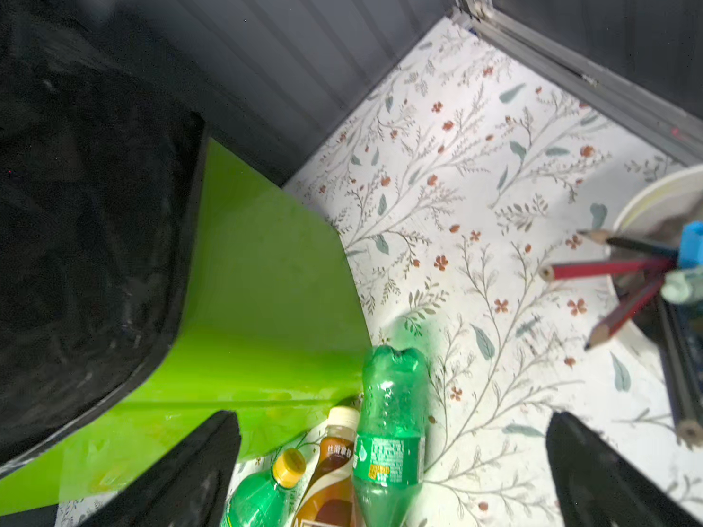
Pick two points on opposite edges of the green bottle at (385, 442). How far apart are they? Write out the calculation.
True size: about 5.7 cm
Edges: (356, 439), (424, 446)
Size in the image = sqrt((424 - 356)^2 + (446 - 439)^2) = 68 px
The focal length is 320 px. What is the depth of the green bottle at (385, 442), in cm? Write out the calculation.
Distance = focal length * true size / size in the image = 320 * 5.7 / 68 = 26.8 cm
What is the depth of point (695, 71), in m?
0.269
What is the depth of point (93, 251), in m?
0.155
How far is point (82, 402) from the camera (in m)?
0.158
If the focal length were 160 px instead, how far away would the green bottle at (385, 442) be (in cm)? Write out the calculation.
Distance = focal length * true size / size in the image = 160 * 5.7 / 68 = 13.4 cm
